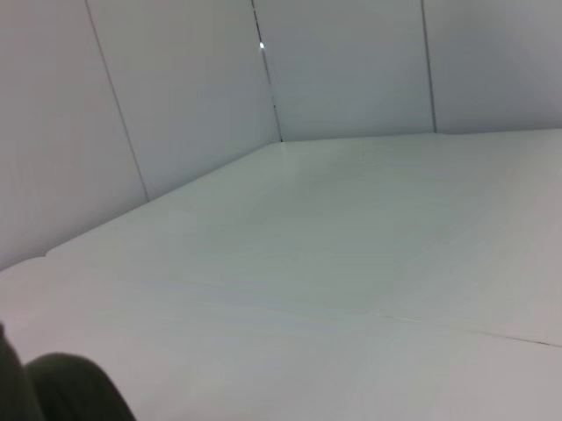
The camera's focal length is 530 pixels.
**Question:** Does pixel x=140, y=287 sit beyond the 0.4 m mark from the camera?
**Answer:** yes

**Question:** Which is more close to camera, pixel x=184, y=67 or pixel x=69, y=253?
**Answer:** pixel x=69, y=253

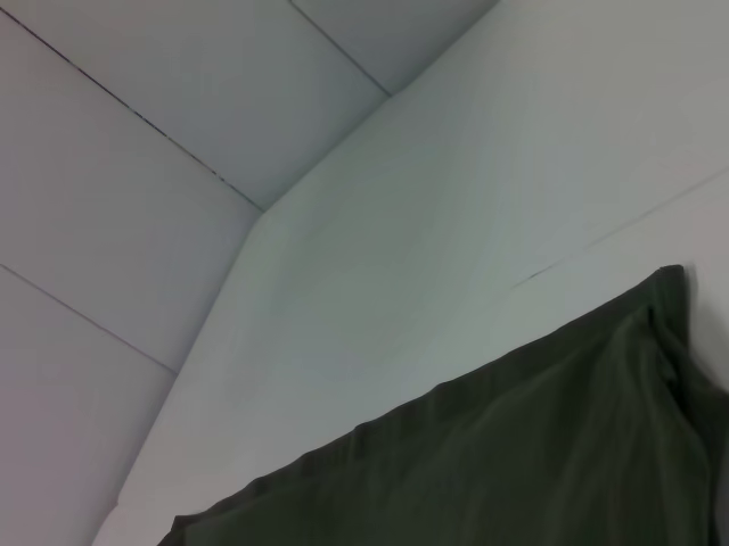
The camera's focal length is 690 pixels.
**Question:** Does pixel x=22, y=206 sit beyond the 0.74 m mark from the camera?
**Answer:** yes

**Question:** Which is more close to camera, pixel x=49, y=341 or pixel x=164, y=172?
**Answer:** pixel x=49, y=341

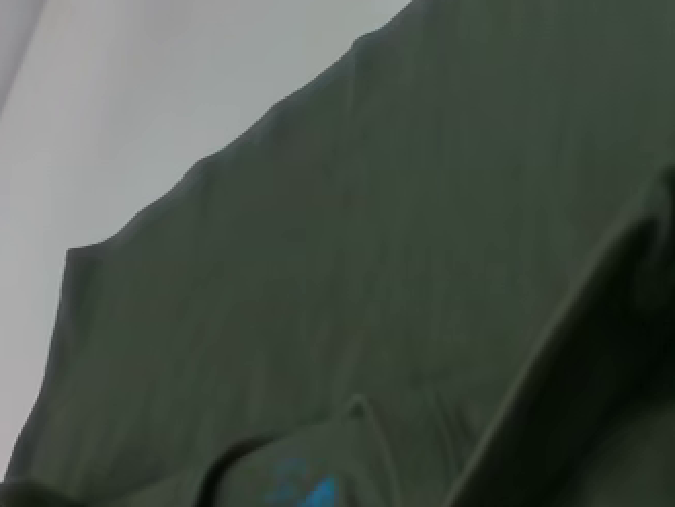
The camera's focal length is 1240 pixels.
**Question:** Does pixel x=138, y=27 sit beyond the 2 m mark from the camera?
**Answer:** no

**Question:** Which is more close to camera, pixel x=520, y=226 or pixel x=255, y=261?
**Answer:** pixel x=520, y=226

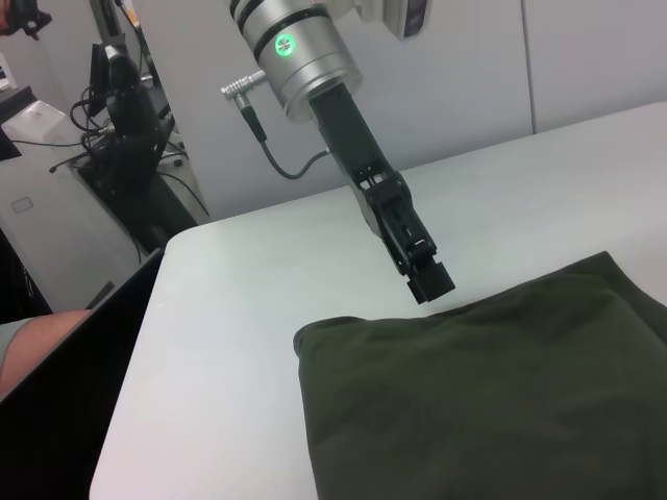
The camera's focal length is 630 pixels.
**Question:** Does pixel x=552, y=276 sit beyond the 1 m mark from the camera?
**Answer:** no

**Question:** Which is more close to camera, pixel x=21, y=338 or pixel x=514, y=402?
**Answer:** pixel x=514, y=402

